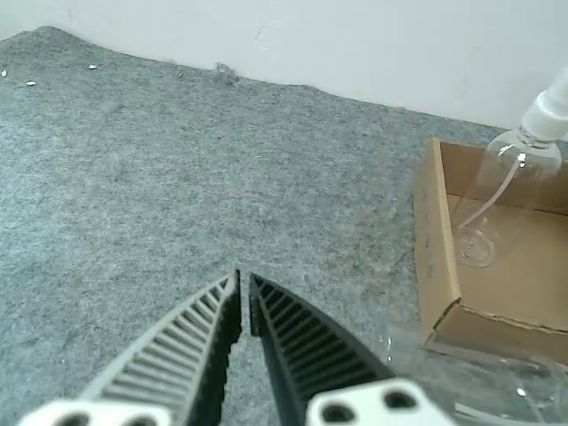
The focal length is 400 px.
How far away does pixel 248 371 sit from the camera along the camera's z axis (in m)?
0.280

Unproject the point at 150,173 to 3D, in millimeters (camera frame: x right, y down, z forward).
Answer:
(-140, -45, 422)

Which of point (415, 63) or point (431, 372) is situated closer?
point (431, 372)

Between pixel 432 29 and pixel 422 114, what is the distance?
0.333 feet

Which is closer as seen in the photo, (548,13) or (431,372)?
(431,372)

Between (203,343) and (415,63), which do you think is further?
(415,63)

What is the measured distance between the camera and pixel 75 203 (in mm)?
386

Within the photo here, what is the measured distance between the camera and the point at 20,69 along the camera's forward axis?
52.8cm

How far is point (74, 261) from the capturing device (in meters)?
0.343

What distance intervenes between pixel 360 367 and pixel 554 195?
41.8 cm

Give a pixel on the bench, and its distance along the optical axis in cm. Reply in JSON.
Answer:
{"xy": [134, 177], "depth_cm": 41.6}

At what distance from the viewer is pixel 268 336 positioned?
0.106 metres

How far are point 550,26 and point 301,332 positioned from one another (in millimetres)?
533

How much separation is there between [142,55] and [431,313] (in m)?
0.550

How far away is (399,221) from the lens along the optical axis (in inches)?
15.92

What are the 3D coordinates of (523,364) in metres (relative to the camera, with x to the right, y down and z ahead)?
(0.176, 0.108, 0.295)

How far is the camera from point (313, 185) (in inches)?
16.84

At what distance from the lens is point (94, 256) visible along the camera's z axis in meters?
0.348
